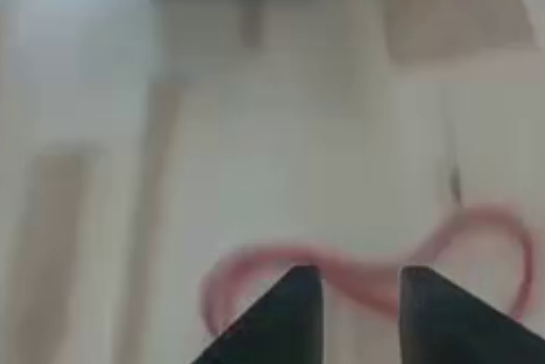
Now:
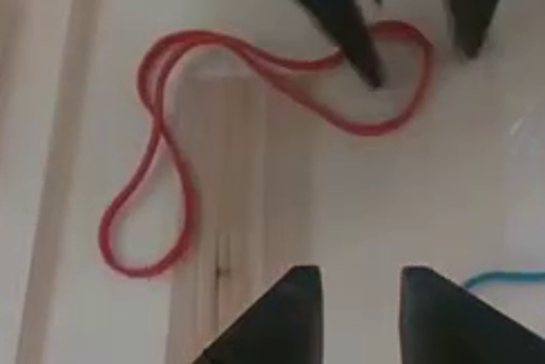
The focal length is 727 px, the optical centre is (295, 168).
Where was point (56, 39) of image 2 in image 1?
[109, 279]
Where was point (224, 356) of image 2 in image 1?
on the gripper
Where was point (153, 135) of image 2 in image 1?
out of view
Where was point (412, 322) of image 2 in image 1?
on the gripper
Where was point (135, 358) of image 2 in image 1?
out of view
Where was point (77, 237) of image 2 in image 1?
out of view
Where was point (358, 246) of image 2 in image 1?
out of view
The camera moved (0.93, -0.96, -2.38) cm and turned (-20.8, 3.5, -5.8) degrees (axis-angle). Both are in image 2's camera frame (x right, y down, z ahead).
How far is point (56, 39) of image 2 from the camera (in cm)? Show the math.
In image 1: (109, 279)
Lens distortion: small
With the camera's turn undone = (109, 279) rotated by (20.8, -3.5, 5.8) degrees = (60, -11)
Shift in y = -11 - 39 = -50 px
Pixels from centre = -11 - 168 = -179 px
Depth = (focal length * move down - pixels from centre * move ahead) / shift = (727 * (-0.96) - (-179) * (-2.38)) / (-50) = (-697.92 - 426.02) / (-50) = -1123.94 / (-50) = 22.5 cm
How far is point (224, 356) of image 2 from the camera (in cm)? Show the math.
In image 1: it moves with the camera, so can't triangulate
Estimated depth ≈ 7.5 cm
